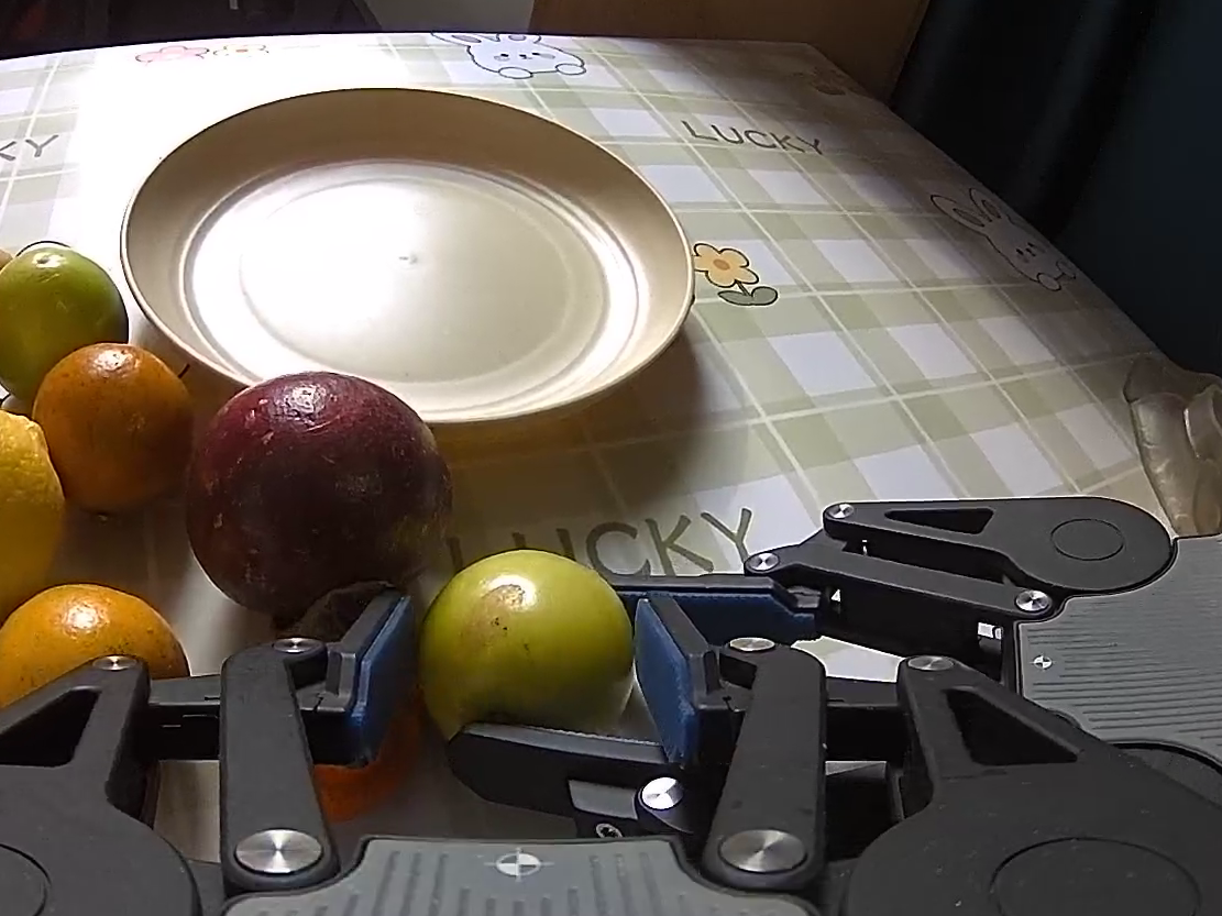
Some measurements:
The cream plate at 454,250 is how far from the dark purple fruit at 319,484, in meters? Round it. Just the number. 0.16
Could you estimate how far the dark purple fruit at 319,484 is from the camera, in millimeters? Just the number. 157
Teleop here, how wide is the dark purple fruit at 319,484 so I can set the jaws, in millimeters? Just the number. 55
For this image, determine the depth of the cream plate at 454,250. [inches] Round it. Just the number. 12
